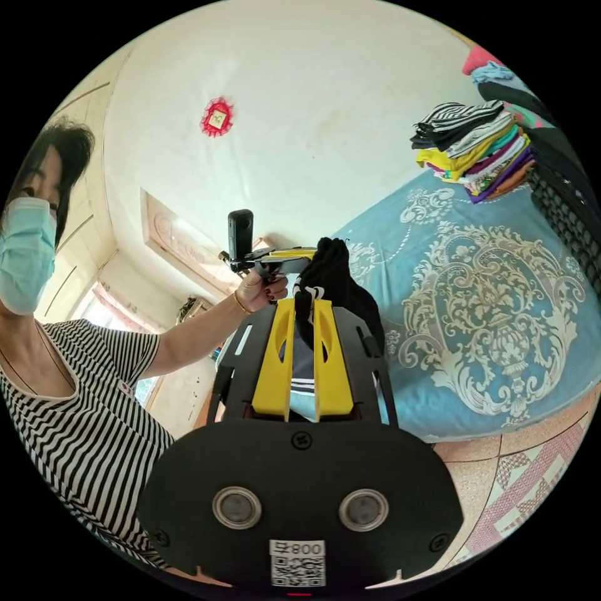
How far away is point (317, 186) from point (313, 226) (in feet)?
0.950

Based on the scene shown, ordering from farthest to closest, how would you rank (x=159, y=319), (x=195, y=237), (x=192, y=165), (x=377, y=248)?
(x=159, y=319), (x=195, y=237), (x=192, y=165), (x=377, y=248)

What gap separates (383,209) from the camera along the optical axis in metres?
0.775

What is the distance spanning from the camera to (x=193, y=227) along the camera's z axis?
1.504 m

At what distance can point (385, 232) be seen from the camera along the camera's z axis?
2.178 feet

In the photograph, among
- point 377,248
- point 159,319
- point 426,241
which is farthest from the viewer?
point 159,319

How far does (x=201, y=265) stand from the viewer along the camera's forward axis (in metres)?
2.130

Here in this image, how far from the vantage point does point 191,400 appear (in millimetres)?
2662

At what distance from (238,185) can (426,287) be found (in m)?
1.288

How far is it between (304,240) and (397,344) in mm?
1096

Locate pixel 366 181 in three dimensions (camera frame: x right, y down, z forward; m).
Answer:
(0.375, -0.694, 0.809)

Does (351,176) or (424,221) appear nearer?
(424,221)

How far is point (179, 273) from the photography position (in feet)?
7.564

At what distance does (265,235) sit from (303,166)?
637 millimetres

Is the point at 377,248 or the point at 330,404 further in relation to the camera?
the point at 377,248

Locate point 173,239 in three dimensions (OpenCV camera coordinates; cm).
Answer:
(-166.3, -84.8, 185.8)

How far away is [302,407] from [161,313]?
3.497 meters

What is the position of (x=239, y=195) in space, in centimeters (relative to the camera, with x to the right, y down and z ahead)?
(-44.8, -80.1, 111.0)

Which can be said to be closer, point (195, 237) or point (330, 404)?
point (330, 404)

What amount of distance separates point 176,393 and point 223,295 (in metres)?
2.104

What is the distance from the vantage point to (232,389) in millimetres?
64

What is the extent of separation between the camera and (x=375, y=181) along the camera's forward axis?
0.793 metres

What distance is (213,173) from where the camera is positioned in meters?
0.993
